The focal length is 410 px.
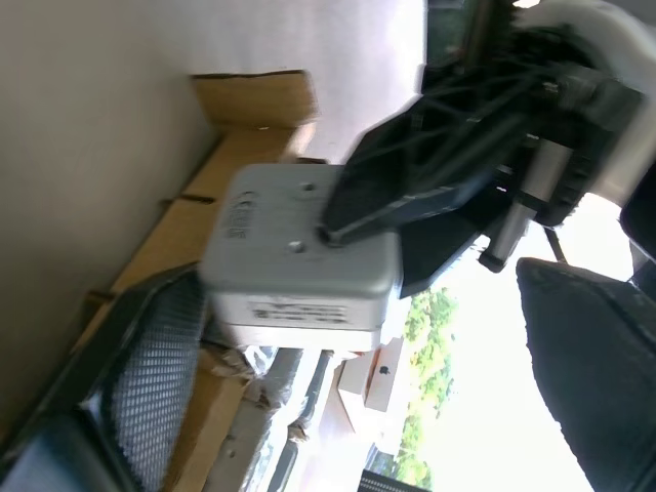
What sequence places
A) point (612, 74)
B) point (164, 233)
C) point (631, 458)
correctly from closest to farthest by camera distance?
point (631, 458), point (612, 74), point (164, 233)

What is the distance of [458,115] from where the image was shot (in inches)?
3.65

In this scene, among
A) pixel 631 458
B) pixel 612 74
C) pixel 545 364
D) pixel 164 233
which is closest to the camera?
pixel 631 458

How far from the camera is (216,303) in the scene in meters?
0.10

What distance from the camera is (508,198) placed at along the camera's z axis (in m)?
0.12

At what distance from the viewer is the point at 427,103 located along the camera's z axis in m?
0.10

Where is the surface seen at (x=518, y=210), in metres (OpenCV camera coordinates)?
(0.059, -0.010, 0.122)

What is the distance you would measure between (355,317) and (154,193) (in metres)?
0.10

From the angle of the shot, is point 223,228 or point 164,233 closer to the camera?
point 223,228

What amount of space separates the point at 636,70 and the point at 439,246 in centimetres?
6.8

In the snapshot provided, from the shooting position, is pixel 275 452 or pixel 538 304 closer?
pixel 538 304

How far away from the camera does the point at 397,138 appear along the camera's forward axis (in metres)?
0.10

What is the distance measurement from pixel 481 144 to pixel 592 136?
35 mm

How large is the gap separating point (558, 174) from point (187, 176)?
0.14 meters

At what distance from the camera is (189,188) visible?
167mm

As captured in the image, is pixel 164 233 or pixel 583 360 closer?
pixel 583 360

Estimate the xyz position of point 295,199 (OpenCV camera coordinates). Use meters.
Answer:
(-0.007, -0.011, 0.101)

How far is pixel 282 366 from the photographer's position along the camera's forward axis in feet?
0.60

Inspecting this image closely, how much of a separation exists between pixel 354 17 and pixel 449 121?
28.3 centimetres

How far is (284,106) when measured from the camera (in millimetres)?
162

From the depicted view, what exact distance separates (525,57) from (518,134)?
31 millimetres

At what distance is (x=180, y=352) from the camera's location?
0.08 m

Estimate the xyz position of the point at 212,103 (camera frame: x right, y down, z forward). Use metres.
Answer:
(-0.047, -0.059, 0.170)
